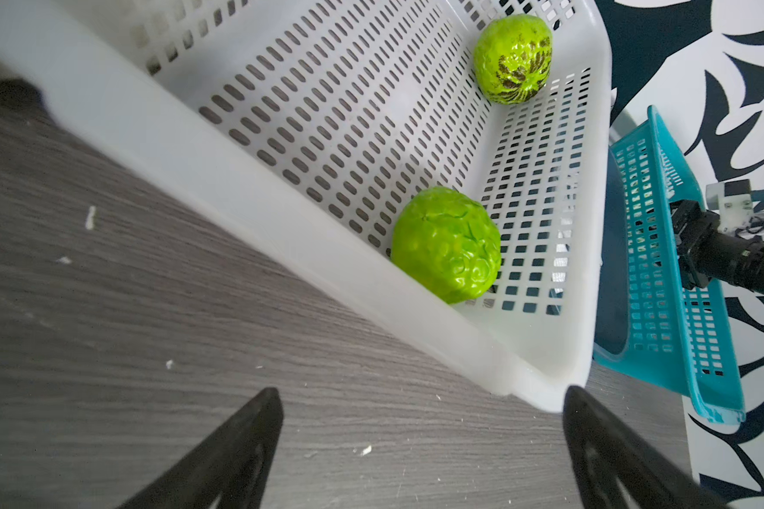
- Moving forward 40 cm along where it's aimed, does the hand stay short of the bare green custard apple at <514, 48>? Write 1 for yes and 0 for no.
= 0
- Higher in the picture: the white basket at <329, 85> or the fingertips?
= the white basket at <329, 85>
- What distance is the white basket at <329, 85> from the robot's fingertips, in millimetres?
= 197
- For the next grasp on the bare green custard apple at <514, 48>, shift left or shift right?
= right
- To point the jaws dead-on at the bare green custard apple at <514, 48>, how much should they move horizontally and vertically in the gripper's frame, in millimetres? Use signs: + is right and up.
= [88, 115]
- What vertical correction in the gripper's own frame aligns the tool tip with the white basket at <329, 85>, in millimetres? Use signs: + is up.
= 87
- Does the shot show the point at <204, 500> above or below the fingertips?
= below
